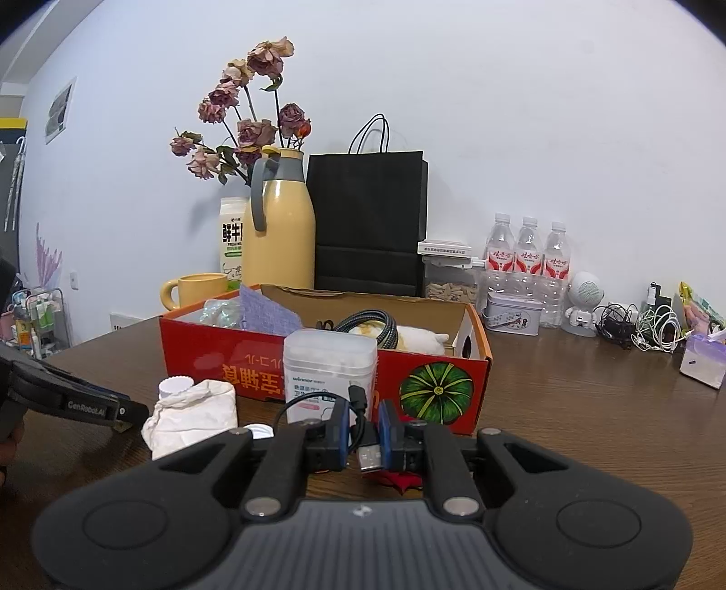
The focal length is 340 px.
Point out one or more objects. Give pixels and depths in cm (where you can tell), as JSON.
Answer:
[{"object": "short black USB cable", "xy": [368, 427]}, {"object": "red box", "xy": [257, 366], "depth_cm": 29.2}]

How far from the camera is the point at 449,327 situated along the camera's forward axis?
0.47 metres

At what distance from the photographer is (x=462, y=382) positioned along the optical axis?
25.3 cm

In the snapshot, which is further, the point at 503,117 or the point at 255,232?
the point at 503,117

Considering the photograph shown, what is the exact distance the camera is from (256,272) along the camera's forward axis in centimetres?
56.6

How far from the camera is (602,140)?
0.53 metres

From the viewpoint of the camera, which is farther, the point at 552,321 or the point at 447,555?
the point at 552,321

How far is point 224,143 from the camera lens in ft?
2.61

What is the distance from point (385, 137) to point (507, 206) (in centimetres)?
31.4

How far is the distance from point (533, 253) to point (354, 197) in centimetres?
38.5

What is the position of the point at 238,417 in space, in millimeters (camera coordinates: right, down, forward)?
(-110, 79, 275)

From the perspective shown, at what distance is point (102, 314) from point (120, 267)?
0.966ft

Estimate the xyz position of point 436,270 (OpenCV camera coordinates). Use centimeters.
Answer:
(13.6, -10.6, 61.4)

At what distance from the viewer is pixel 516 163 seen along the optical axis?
617mm

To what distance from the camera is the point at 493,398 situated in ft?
1.11

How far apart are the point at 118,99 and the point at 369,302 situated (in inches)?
55.71

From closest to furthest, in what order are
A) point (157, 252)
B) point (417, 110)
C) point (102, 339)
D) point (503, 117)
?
point (102, 339) → point (503, 117) → point (417, 110) → point (157, 252)

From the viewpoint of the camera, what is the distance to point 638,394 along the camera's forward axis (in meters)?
0.33
